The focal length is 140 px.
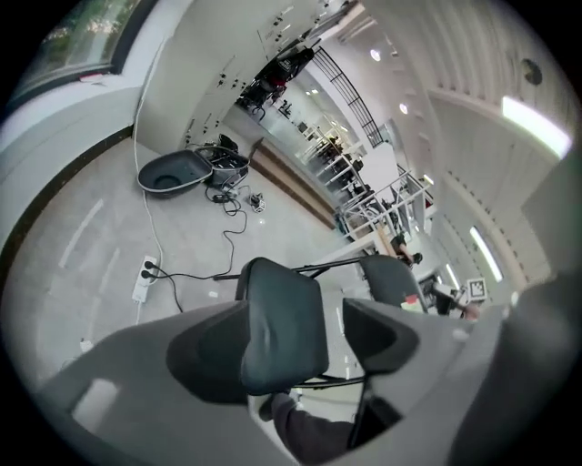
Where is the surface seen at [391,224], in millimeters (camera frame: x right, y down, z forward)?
(2036, -175, 2535)

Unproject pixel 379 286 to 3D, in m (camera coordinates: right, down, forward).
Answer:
(0.318, 0.200, 0.446)

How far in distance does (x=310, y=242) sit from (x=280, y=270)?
118.0 cm

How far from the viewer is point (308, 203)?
194.5cm

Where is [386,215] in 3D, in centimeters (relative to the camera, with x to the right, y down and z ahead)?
(179.8, -33.9, 237.1)

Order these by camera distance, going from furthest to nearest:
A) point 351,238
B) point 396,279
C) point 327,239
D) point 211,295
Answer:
point 351,238
point 327,239
point 211,295
point 396,279

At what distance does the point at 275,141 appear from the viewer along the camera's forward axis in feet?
5.805

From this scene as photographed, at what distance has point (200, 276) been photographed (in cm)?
59.0

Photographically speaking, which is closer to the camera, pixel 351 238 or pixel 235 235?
pixel 235 235

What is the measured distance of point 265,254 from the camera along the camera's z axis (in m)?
1.001

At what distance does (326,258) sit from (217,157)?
1157 millimetres

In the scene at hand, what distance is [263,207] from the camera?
3.708 feet

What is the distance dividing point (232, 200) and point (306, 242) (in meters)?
0.909

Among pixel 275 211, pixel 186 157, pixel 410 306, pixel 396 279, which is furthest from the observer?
pixel 275 211

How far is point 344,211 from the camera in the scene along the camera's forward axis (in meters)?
2.725

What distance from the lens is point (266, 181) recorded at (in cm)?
154.7

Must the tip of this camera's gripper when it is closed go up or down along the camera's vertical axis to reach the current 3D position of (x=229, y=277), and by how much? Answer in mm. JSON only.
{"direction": "down", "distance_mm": 174}

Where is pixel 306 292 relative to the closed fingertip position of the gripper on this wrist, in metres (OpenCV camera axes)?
(0.038, 0.180, 0.400)

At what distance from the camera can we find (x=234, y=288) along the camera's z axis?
0.695 m

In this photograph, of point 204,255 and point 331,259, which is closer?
point 204,255

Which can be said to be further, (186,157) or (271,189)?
(271,189)

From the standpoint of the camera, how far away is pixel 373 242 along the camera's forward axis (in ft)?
2.392

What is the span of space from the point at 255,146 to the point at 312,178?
1.059 m

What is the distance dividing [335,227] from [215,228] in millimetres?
2080

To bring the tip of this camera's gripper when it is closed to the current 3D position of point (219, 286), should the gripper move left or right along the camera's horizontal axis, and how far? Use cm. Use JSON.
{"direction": "left", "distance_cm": 39.5}

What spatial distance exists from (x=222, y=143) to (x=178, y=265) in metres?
1.215

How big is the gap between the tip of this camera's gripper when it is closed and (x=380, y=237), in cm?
75.4
